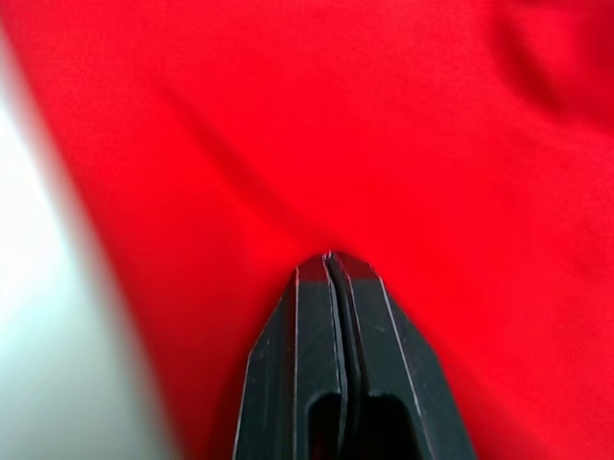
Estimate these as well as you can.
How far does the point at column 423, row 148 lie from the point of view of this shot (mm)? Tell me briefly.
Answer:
Estimated at 108 mm.
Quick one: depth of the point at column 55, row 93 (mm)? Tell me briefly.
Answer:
105 mm.
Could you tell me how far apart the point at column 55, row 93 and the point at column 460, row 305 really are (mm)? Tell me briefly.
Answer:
Straight line: 124 mm.
